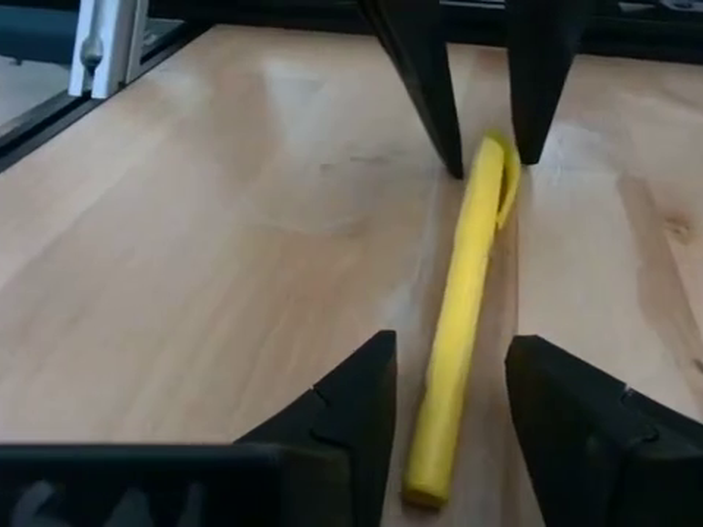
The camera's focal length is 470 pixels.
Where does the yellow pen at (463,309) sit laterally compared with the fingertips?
0.2 centimetres right
